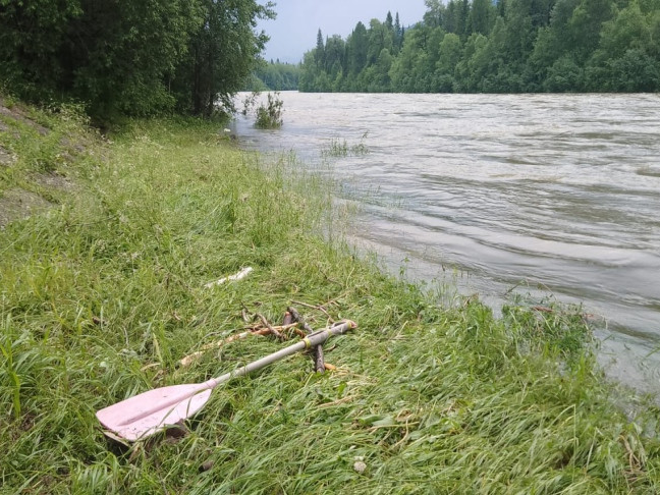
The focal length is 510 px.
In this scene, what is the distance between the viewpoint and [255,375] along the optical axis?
3345 mm

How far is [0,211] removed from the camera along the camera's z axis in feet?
18.4

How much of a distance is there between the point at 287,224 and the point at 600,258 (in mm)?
3945

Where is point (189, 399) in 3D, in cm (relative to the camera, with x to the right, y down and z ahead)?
(-78, 85, 288)

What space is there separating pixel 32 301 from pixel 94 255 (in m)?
1.28

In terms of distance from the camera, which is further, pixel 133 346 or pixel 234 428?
pixel 133 346

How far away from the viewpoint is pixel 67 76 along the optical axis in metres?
14.5

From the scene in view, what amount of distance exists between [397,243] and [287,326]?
350cm

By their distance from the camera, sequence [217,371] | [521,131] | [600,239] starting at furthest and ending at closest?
[521,131], [600,239], [217,371]

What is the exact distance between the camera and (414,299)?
15.3ft

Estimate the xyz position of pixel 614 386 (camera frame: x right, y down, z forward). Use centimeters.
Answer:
(194, 95, 351)

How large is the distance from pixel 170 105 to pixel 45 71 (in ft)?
20.0

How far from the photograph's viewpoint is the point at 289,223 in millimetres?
6902

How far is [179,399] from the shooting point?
291 centimetres

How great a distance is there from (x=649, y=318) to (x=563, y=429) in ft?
8.43

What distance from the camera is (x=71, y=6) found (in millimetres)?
12212

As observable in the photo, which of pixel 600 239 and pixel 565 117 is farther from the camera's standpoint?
pixel 565 117

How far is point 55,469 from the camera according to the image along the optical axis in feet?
8.06

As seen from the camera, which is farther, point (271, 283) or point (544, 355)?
point (271, 283)

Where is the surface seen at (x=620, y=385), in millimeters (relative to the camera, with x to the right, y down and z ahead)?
(2017, 957, 3568)

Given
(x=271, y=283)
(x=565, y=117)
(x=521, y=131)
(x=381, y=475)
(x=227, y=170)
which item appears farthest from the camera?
(x=565, y=117)

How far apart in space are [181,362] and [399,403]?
1418mm

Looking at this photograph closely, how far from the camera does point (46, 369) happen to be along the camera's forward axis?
2.92m
